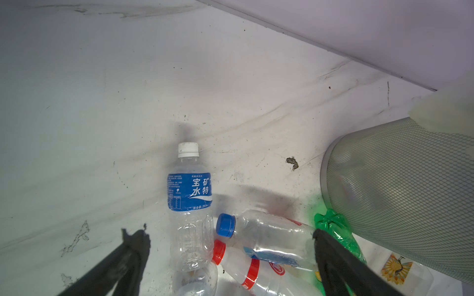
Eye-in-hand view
Operator: How wide should I open the fingers to get around the bottle near (190, 194) in centimeters? Tell me briefly.
Robot: I'd put it at 5.5 centimetres.
